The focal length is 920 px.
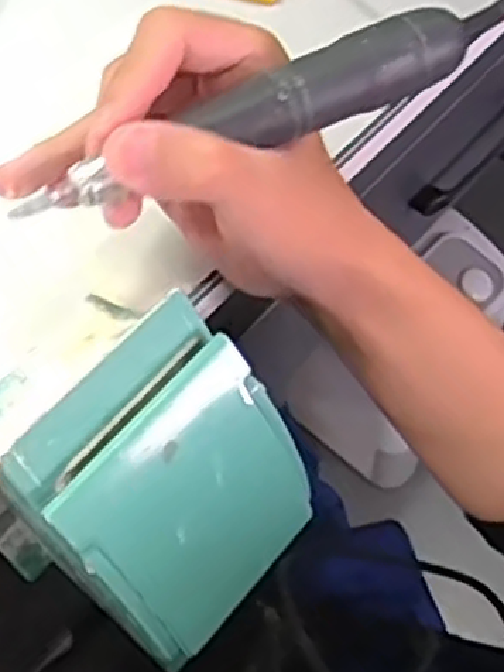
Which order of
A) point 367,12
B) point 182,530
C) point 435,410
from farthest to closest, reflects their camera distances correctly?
1. point 367,12
2. point 435,410
3. point 182,530

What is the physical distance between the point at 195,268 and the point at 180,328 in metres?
0.086

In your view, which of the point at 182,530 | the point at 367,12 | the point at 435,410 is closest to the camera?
the point at 182,530

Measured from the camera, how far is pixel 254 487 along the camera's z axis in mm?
301

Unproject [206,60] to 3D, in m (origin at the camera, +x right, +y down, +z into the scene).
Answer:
(-0.015, -0.090, 0.297)

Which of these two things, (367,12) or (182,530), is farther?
(367,12)

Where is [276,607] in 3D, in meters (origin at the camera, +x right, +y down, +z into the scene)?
(0.010, 0.118, 0.412)

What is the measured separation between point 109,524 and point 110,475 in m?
0.014

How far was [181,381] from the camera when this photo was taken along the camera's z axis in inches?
10.83

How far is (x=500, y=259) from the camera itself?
1038 mm

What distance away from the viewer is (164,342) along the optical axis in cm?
28.0

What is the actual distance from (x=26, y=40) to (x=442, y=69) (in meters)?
0.232

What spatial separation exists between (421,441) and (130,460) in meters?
0.158

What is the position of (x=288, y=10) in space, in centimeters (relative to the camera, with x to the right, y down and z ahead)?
(1.9, -16.3, 45.4)

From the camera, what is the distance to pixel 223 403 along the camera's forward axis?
284 mm

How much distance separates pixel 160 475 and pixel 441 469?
0.523 feet

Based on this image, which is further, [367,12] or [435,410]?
[367,12]

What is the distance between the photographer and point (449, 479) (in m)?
0.392

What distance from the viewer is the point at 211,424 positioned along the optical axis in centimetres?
28.1

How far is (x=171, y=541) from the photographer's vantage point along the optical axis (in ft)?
0.925

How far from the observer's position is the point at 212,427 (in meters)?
0.283

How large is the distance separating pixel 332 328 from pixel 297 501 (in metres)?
0.075

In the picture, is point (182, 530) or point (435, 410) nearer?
point (182, 530)
